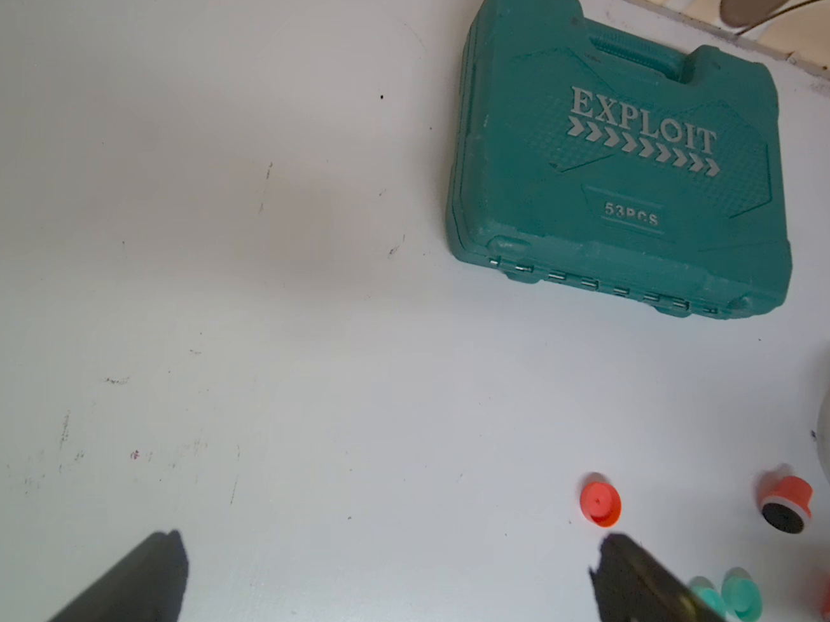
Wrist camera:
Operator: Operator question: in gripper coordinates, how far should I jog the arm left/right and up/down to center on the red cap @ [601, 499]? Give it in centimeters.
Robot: 14.5 cm to the right / 14.9 cm down
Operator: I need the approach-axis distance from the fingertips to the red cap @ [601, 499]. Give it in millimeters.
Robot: 144 mm
